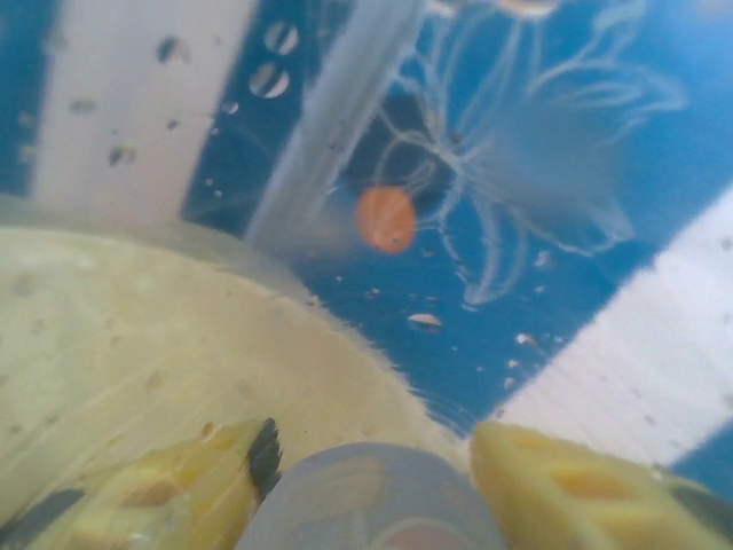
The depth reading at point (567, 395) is 383 millimeters.
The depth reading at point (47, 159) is 215 millimeters.
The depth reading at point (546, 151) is 339 millimeters.
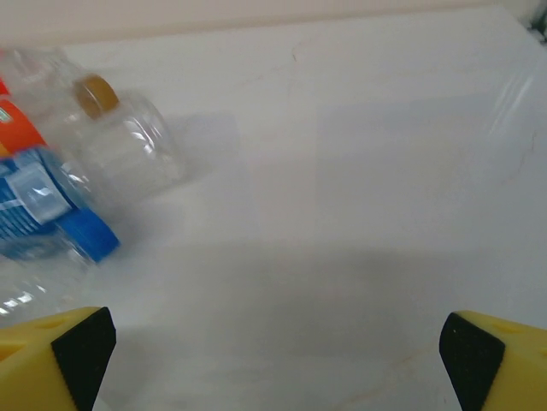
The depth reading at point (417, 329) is 175 millimeters.
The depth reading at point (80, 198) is 195 millimeters.
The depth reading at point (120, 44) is 400 millimeters.
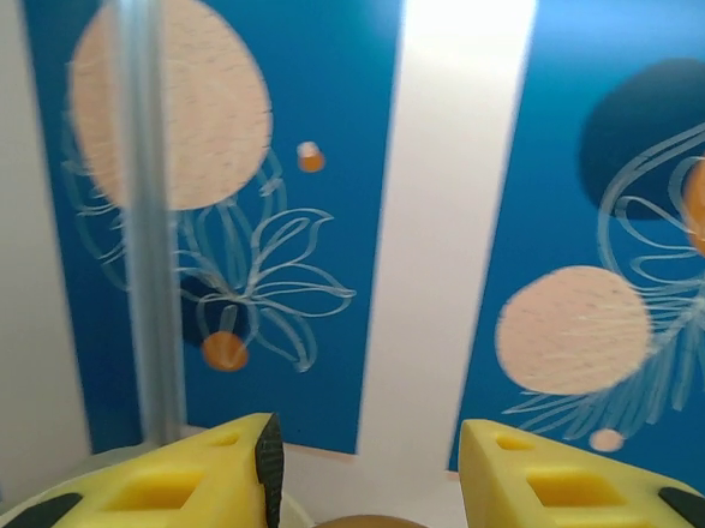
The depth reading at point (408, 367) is 591 millimeters.
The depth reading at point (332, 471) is 665 millimeters.
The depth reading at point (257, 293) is 588 millimeters.
